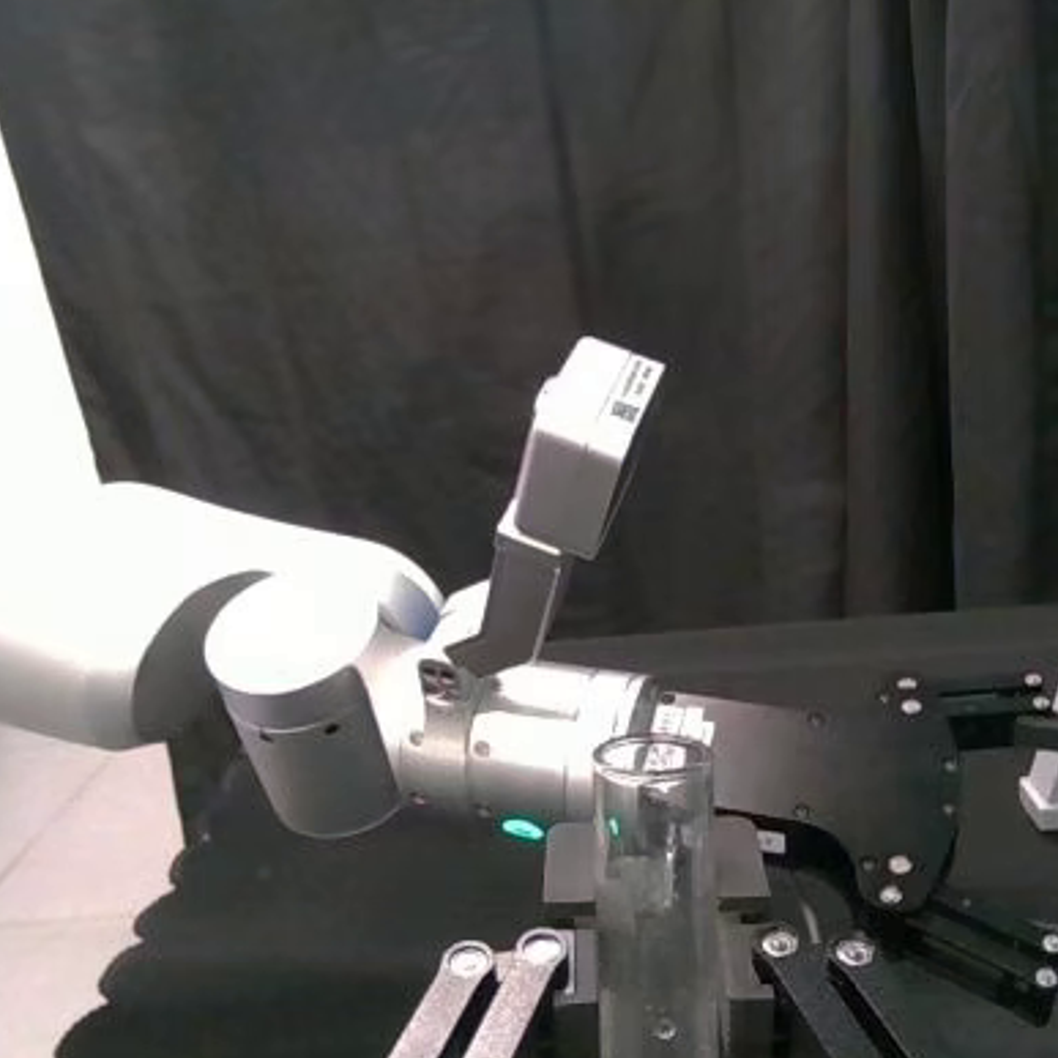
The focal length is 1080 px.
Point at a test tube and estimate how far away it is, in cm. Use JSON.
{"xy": [652, 854], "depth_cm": 14.6}
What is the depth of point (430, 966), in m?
0.44
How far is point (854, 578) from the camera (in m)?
1.05
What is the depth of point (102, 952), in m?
1.55
